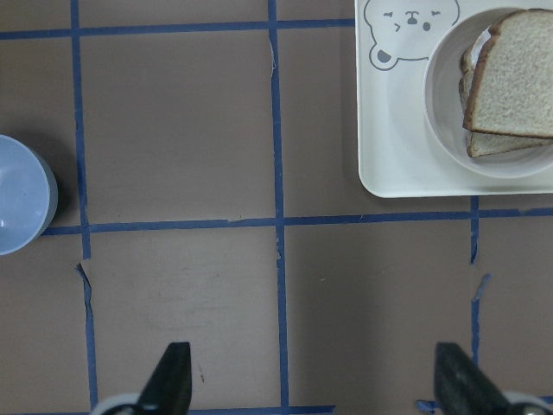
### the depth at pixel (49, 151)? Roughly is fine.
about 49 cm

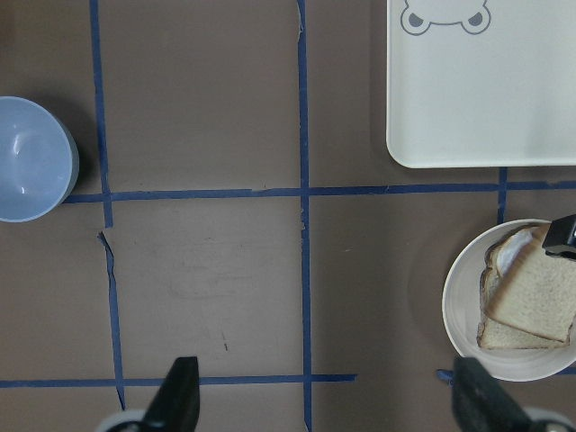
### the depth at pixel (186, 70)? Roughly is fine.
about 49 cm

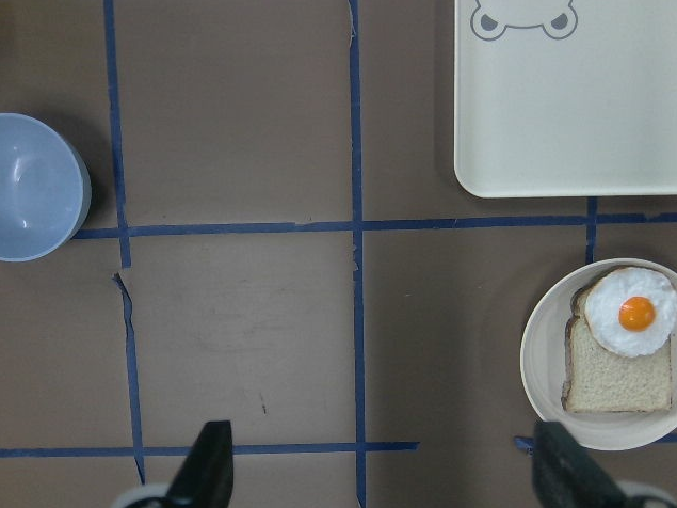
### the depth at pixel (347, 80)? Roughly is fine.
about 49 cm

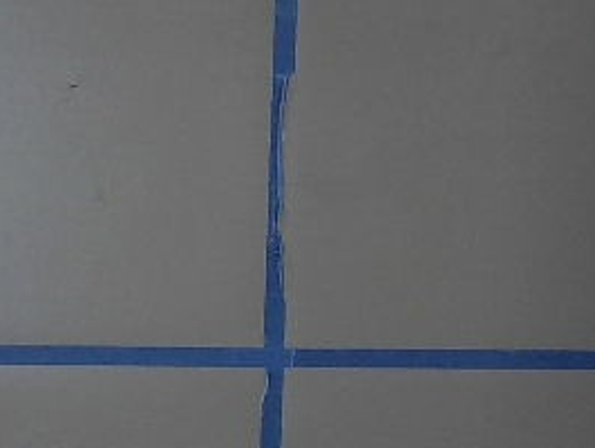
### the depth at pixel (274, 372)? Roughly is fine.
about 50 cm

